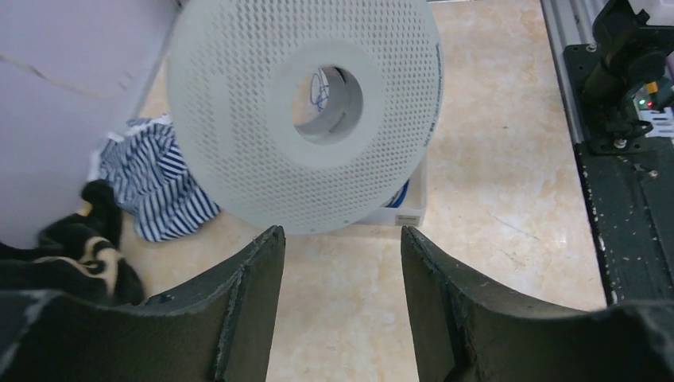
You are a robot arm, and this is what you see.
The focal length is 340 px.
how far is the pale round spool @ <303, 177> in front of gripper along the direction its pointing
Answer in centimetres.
8.4

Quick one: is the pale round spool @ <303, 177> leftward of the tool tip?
Yes

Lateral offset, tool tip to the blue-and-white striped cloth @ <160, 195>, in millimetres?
255 left

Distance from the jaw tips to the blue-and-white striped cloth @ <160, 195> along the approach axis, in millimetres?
221

